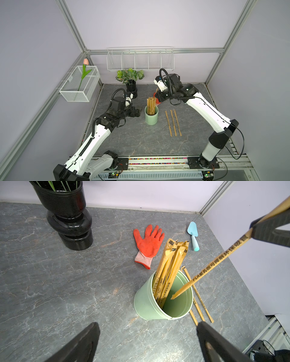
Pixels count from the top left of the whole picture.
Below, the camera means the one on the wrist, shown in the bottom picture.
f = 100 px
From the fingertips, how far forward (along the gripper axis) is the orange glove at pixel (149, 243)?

15.0in

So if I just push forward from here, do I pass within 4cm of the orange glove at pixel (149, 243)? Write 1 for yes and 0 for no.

1

